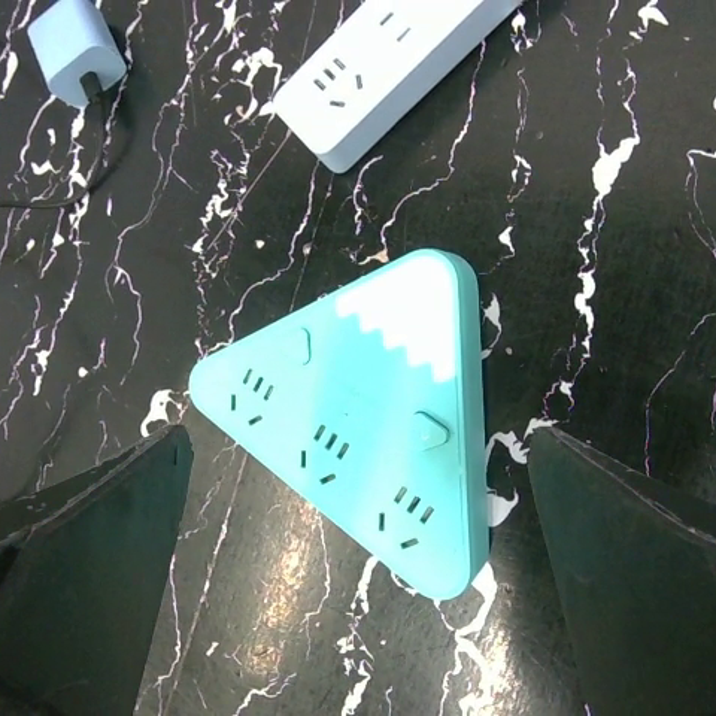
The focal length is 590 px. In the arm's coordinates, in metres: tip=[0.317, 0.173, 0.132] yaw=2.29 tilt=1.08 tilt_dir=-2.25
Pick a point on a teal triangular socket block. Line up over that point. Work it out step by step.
Teal triangular socket block: pixel (354, 396)
Spot straight below the gripper: (424, 449)
Offset right in the image ~ -0.028 m
Offset up in the image ~ 0.022 m
Image right, in the arm's axes = (cos(yaw), sin(yaw)) = (cos(2.29), sin(2.29)) = (-0.659, 0.752)
Image up, in the arm's axes = (-sin(yaw), cos(yaw)) = (-0.752, -0.659)
Move = offset right * image right + offset up * image up = -0.028 * (-0.659, 0.752) + 0.022 * (-0.752, -0.659) = (0.002, -0.036) m
New position = tip + move = (0.317, 0.173) + (0.002, -0.036) = (0.319, 0.137) m
Length of the move = sqrt(0.002**2 + (-0.036)**2) = 0.036 m
Lined up before the move (within 0.02 m)? 0.036 >= 0.02, so no
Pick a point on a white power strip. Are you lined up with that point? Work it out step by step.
White power strip: pixel (391, 52)
Spot straight below the gripper: (424, 449)
Offset right in the image ~ -0.011 m
Offset up in the image ~ 0.176 m
Image right, in the arm's axes = (cos(yaw), sin(yaw)) = (cos(2.29), sin(2.29)) = (-0.659, 0.752)
Image up, in the arm's axes = (-sin(yaw), cos(yaw)) = (-0.752, -0.659)
Move = offset right * image right + offset up * image up = -0.011 * (-0.659, 0.752) + 0.176 * (-0.752, -0.659) = (-0.125, -0.124) m
New position = tip + move = (0.317, 0.173) + (-0.125, -0.124) = (0.192, 0.049) m
Length of the move = sqrt((-0.125)**2 + (-0.124)**2) = 0.176 m
Lined up (within 0.02 m)? 0.176 >= 0.02, so no
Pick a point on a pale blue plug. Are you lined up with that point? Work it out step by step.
Pale blue plug: pixel (72, 44)
Spot straight below the gripper: (424, 449)
Offset right in the image ~ -0.191 m
Offset up in the image ~ 0.225 m
Image right, in the arm's axes = (cos(yaw), sin(yaw)) = (cos(2.29), sin(2.29)) = (-0.659, 0.752)
Image up, in the arm's axes = (-sin(yaw), cos(yaw)) = (-0.752, -0.659)
Move = offset right * image right + offset up * image up = -0.191 * (-0.659, 0.752) + 0.225 * (-0.752, -0.659) = (-0.043, -0.292) m
New position = tip + move = (0.317, 0.173) + (-0.043, -0.292) = (0.274, -0.119) m
Length of the move = sqrt((-0.043)**2 + (-0.292)**2) = 0.295 m
Lined up (within 0.02 m)? 0.295 >= 0.02, so no
